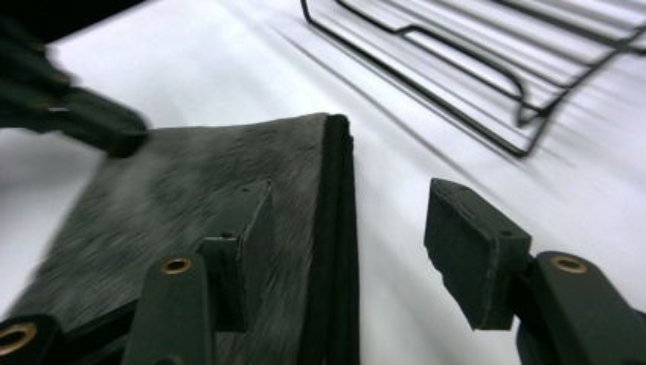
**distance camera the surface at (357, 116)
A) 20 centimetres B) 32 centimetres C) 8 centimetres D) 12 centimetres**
A) 20 centimetres

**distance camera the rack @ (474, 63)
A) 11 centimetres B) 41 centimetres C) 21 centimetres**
C) 21 centimetres

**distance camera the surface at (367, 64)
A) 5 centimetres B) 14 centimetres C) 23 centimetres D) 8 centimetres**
C) 23 centimetres

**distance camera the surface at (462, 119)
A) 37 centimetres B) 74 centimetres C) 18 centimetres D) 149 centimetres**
C) 18 centimetres

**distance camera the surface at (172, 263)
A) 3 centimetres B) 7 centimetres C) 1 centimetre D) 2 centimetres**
B) 7 centimetres

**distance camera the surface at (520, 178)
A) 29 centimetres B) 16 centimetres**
B) 16 centimetres

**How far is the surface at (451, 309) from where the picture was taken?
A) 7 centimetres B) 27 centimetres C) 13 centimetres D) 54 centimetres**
C) 13 centimetres

